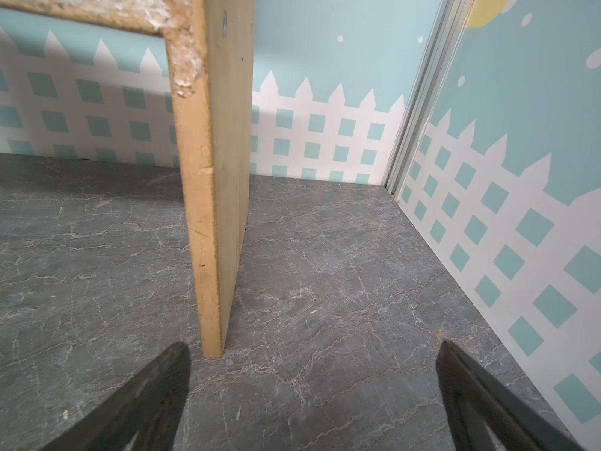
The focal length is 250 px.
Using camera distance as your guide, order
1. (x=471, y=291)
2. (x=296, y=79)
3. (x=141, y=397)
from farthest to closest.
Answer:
(x=296, y=79) → (x=471, y=291) → (x=141, y=397)

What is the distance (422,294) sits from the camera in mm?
292

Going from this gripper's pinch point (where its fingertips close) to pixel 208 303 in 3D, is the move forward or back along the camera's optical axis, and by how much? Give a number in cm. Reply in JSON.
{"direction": "forward", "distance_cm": 7.4}

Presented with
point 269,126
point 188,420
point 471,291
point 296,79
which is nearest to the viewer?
point 188,420

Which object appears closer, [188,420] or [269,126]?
[188,420]

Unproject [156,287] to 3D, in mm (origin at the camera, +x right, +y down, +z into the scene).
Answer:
(-138, 55, 251)

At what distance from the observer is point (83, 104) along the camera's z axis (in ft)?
1.34

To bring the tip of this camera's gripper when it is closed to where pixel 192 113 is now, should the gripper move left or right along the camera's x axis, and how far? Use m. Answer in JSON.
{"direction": "left", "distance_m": 0.047}

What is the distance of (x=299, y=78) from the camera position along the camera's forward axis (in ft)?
1.37

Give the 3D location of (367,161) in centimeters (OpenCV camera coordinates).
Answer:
(14.0, -12.6, 51.2)

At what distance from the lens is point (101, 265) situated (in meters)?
0.26

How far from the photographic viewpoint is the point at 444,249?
0.40 meters

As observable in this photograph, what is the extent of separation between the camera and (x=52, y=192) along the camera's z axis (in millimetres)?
339

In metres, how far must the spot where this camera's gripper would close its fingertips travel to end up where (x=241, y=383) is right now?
0.13

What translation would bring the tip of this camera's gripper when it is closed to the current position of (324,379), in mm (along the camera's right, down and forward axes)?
(16, 69, 111)

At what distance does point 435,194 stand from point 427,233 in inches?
2.67

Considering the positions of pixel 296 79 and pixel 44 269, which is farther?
pixel 296 79

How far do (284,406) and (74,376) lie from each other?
0.15 metres

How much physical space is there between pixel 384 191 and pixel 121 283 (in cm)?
42.9

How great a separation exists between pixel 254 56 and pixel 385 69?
0.22 metres

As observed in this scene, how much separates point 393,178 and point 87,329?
50.3 centimetres

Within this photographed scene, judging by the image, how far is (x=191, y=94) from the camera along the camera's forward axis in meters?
0.10

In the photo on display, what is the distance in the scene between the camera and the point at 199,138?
110 mm

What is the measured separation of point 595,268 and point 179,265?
0.40 metres

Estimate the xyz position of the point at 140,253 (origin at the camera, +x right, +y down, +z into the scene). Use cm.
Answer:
(-17.1, 2.8, 28.1)

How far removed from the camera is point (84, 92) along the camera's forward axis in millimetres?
399

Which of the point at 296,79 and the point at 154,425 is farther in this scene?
the point at 296,79
